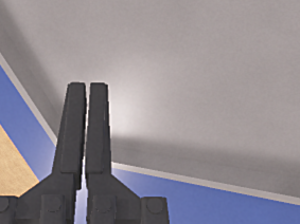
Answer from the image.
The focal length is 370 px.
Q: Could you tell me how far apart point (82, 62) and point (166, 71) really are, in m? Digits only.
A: 0.052
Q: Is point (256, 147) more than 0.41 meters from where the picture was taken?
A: no
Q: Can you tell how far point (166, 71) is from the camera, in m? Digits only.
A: 0.190
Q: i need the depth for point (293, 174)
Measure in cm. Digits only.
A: 21.6
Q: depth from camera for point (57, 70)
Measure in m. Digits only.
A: 0.224
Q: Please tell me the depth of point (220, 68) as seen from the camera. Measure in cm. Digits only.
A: 17.5
